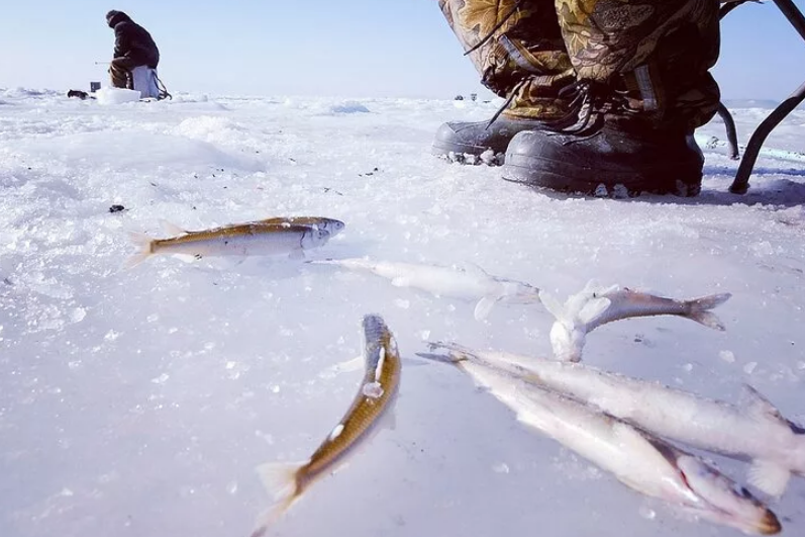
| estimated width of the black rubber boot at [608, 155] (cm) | 14.2 |
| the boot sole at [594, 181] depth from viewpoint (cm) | 93.7 |
